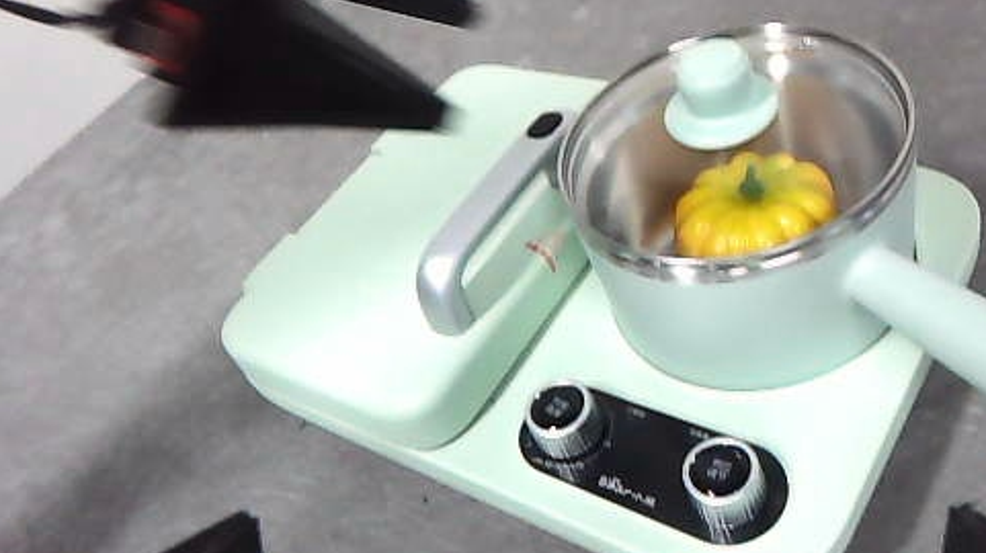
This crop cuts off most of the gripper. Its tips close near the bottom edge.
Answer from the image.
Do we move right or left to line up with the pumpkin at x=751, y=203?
Right
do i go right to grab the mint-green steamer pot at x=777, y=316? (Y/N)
Y
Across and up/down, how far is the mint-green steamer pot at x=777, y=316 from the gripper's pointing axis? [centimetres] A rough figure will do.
7 centimetres to the right, 7 centimetres down
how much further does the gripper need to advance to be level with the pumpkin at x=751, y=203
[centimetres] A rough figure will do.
32 centimetres
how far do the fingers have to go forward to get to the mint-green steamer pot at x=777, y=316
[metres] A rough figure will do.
0.26 metres
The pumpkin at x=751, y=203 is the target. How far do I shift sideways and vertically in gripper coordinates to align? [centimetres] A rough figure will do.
7 centimetres to the right, 3 centimetres down
